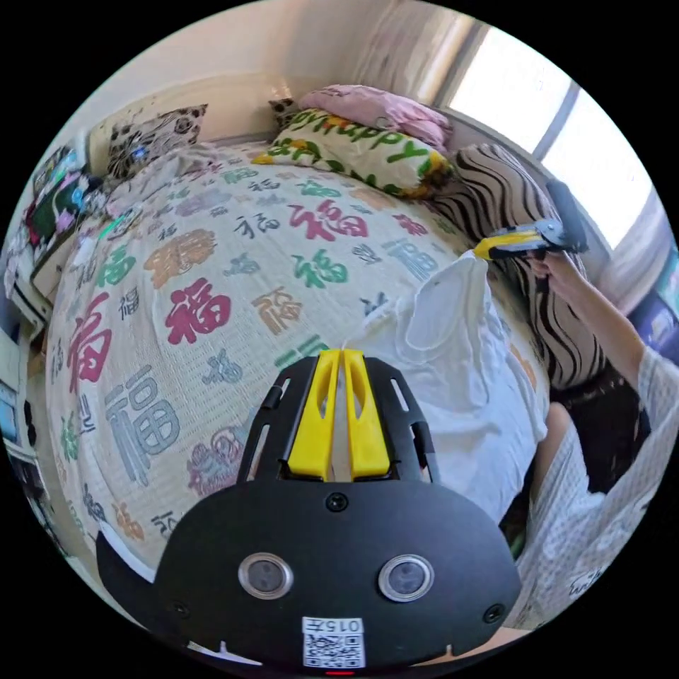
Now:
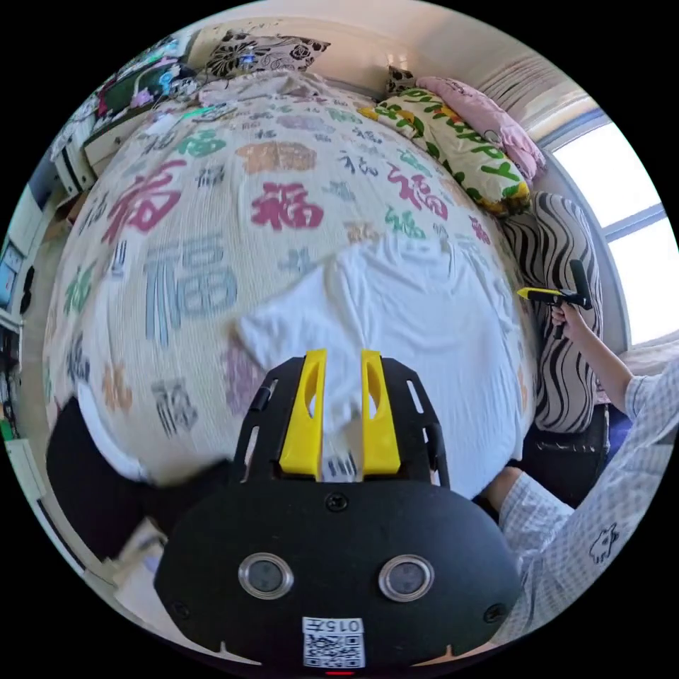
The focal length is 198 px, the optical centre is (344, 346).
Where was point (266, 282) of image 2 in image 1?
[198, 402]
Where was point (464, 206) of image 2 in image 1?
[385, 207]
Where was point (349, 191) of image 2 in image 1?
[252, 261]
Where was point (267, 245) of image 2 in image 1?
[188, 363]
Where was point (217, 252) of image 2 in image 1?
[152, 386]
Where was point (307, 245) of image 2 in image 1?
[223, 346]
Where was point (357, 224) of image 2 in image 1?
[267, 296]
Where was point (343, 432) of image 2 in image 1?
hidden
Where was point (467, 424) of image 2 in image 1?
[470, 442]
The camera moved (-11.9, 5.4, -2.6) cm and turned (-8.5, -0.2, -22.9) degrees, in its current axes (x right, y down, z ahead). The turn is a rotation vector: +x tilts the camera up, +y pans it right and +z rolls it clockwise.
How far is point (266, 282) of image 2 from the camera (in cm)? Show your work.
In image 1: (198, 402)
Lens distortion: too large to triangulate
Depth by eye ≈ 29.1 cm
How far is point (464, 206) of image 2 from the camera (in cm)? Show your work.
In image 1: (385, 207)
Lens distortion: too large to triangulate
Depth by eye ≈ 64.4 cm
